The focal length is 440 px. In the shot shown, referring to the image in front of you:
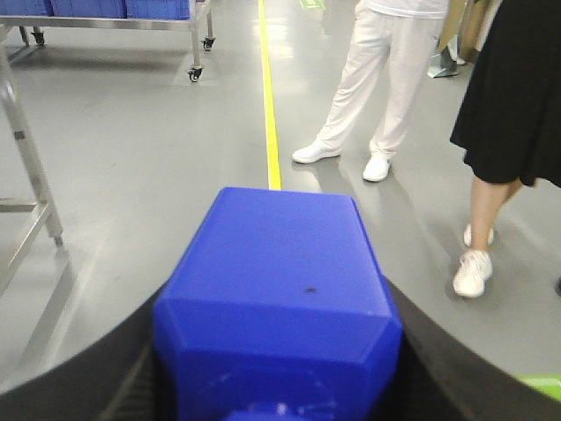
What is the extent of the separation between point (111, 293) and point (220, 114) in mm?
1449

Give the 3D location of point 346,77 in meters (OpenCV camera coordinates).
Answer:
(0.296, -0.601, 1.947)

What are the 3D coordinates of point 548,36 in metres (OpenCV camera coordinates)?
(0.725, -0.472, 1.173)

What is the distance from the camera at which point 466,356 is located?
80mm

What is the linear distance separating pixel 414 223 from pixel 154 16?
7.133 feet

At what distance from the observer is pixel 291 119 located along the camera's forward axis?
2.588 meters

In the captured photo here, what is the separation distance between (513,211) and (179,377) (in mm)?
2101

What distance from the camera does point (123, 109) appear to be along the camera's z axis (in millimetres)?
2600

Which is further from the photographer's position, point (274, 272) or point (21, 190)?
point (21, 190)

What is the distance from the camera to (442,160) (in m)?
2.253

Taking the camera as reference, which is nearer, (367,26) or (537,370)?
(537,370)

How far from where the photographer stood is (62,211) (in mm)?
1789

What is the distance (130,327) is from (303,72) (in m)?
3.331

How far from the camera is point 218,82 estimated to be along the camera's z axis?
302.6cm

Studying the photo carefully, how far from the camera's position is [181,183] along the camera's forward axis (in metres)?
1.992

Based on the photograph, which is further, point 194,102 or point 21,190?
point 194,102

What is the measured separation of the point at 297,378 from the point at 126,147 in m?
2.323

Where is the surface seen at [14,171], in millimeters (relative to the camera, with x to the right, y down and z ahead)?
(-1223, -180, 2016)

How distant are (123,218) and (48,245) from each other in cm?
28.1

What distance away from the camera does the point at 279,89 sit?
296.5 centimetres

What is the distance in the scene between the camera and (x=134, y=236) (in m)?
1.680

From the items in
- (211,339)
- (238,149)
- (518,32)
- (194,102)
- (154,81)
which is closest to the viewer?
(211,339)

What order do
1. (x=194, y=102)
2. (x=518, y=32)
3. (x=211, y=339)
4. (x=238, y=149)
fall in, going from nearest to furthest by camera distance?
(x=211, y=339)
(x=518, y=32)
(x=238, y=149)
(x=194, y=102)
